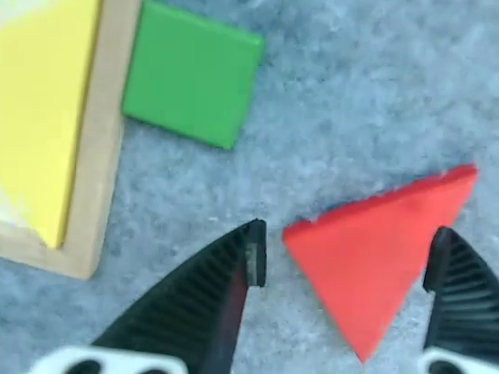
The green square is approximately 0.035 m in width.
In this image, the depth of the red triangle is roughly 0.139 m.
The green square lies at roughly 0.118 m from the camera.
